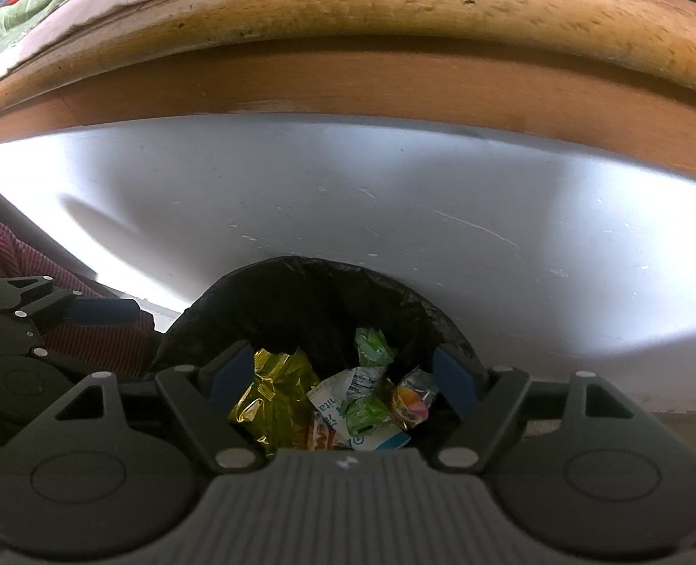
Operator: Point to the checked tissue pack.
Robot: not visible
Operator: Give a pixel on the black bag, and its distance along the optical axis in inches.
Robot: (312, 288), 13 in
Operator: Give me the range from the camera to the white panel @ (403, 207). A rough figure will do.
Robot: 8 in
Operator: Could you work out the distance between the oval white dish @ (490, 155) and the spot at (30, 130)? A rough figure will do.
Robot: not in frame
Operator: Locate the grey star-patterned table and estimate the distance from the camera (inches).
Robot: not in view
